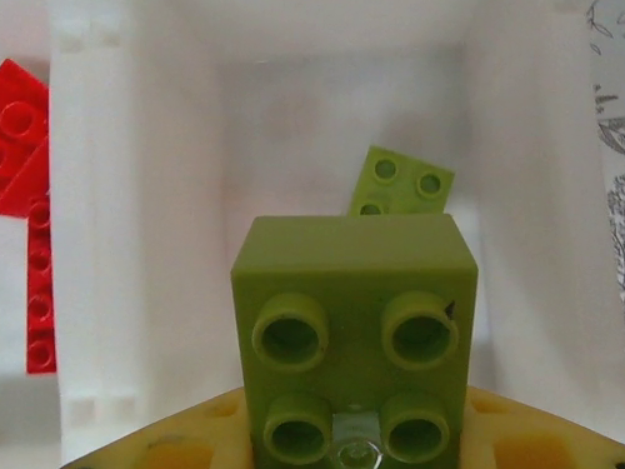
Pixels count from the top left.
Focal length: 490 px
[request] Quick one: depth of point [375, 141]? Measure in m.
[reply] 0.192
[request] Tell me if the tray at [120, 240] is beyond 0.06 m from the camera. Return a boolean.
[reply] true
[request] Which of these two is further from the camera: the lime-green brick at [350, 340], point [103, 18]?
[reply] point [103, 18]
[request] Measured from the camera, is point [38, 334] farther than point [575, 427]? Return a boolean.
[reply] true
[request] Compare point [331, 385] with point [294, 88]: which one is closer to the camera?
[reply] point [331, 385]
[request] Please determine how far apart the lime-green brick at [350, 340] and the tray at [120, 240] are. Measure in m.
[reply] 0.074
[request] i need the depth for point [8, 447]
Measure in m.
[reply] 0.196
